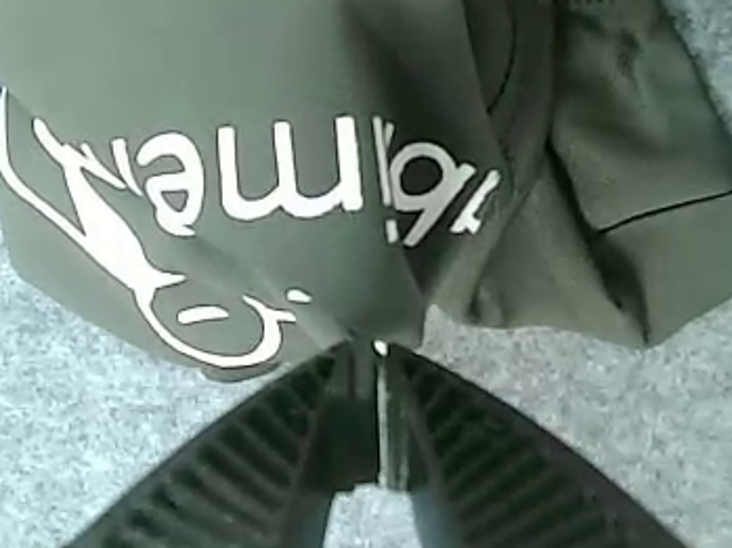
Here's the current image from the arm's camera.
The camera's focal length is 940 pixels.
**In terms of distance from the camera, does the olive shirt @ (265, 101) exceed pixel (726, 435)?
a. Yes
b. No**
b. No

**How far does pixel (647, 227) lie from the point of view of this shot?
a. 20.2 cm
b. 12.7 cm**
a. 20.2 cm

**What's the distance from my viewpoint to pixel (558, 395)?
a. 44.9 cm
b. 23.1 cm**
b. 23.1 cm

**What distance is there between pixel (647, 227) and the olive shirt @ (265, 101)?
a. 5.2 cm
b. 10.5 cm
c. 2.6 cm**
b. 10.5 cm

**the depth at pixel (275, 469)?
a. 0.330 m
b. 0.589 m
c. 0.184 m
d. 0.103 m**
d. 0.103 m

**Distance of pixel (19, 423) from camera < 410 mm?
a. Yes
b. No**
a. Yes

